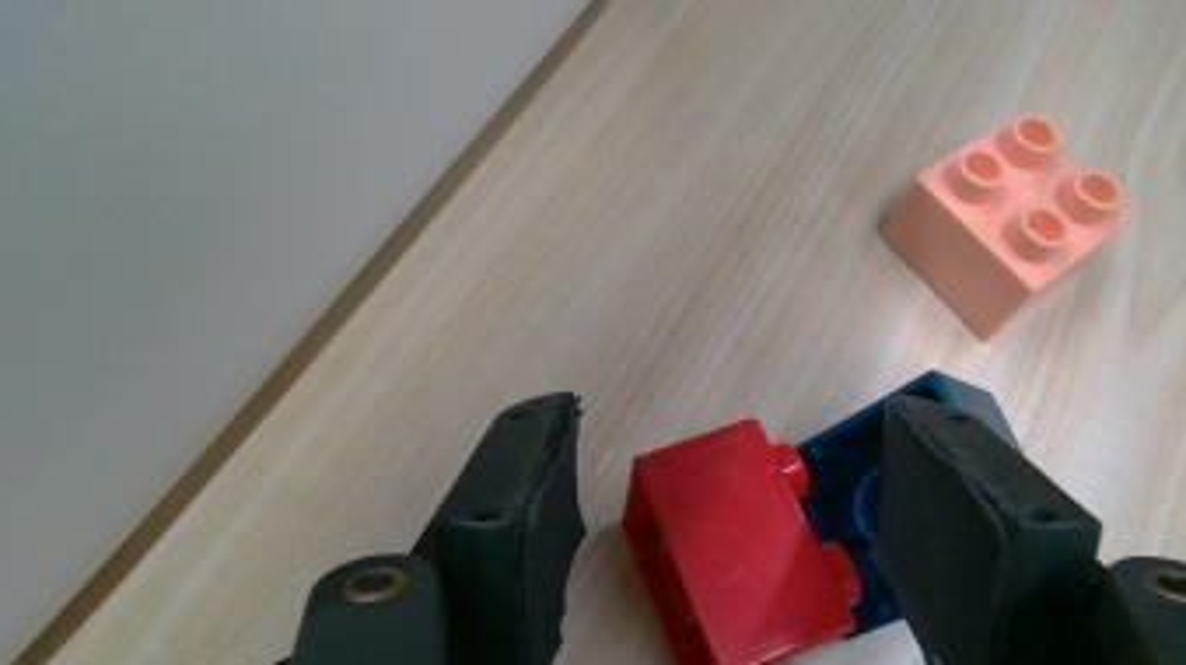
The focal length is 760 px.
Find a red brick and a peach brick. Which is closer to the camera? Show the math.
Red brick: at (732, 558), depth ≈ 10.0 cm
Peach brick: at (1009, 218), depth ≈ 14.4 cm
Depths: 10.0 < 14.4
Closer: red brick
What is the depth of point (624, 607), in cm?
12.6
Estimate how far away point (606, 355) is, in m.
0.14
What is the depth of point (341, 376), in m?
0.14
